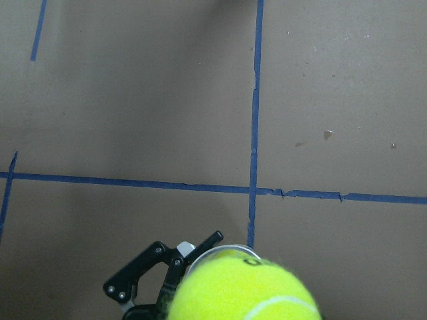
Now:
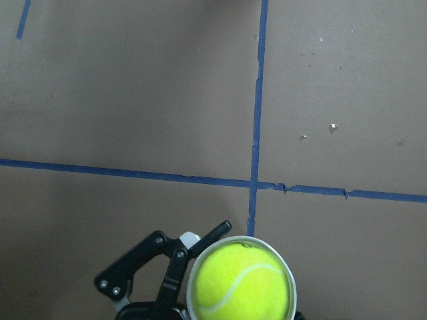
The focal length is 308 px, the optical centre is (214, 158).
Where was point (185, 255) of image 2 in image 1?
[181, 262]
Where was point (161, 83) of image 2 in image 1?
[164, 97]
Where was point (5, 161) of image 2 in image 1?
[24, 175]
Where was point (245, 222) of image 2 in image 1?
[245, 226]
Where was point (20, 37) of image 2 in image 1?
[34, 59]
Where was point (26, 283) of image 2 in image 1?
[46, 286]
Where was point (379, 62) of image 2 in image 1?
[372, 68]
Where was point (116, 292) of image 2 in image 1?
[122, 296]
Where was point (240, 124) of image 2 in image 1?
[239, 133]
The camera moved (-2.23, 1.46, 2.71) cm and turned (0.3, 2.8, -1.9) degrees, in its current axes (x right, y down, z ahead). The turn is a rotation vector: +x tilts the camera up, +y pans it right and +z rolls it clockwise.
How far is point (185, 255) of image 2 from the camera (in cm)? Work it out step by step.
Same point in image 1: (181, 262)
Lens distortion: small
Corrected for the turn = (181, 262) rotated by (-0.3, -2.8, 1.9) degrees = (162, 263)
Parallax in x = 162 - 185 = -23 px
Pixels from centre = 162 - 214 = -52 px
Depth = (focal length * move right - pixels from centre * move ahead) / parallax = (308 * (-2.23) - (-52) * 2.71) / (-23) = (-686.84 - (-140.92)) / (-23) = -545.92 / (-23) = 23.7 cm
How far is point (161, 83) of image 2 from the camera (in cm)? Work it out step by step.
Same point in image 1: (164, 97)
Lens distortion: small
Corrected for the turn = (164, 97) rotated by (-0.3, -2.8, 1.9) degrees = (151, 96)
Parallax in y = 96 - 83 = 13 px
Pixels from centre = 96 - 158 = -62 px
Depth = (focal length * move down - pixels from centre * move ahead) / parallax = (308 * 1.46 - (-62) * 2.71) / 13 = (449.68 - (-168.02)) / 13 = 617.7 / 13 = 47.5 cm
